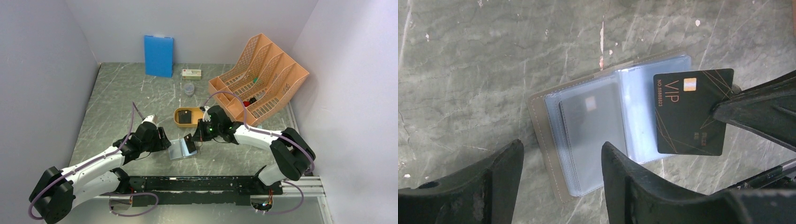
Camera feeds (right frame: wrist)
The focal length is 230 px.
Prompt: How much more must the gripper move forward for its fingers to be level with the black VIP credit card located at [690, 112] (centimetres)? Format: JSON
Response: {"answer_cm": 4.0}

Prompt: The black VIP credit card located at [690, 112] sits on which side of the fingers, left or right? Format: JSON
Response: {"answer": "right"}

